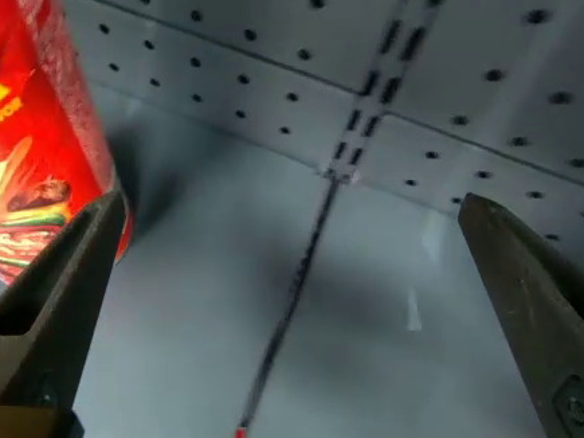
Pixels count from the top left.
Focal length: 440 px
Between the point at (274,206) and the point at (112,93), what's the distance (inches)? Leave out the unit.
4.7
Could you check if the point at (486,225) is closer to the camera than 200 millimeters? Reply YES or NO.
YES
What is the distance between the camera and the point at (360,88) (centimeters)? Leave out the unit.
20.2
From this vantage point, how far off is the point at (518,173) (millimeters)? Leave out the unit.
217
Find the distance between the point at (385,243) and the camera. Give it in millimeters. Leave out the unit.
241
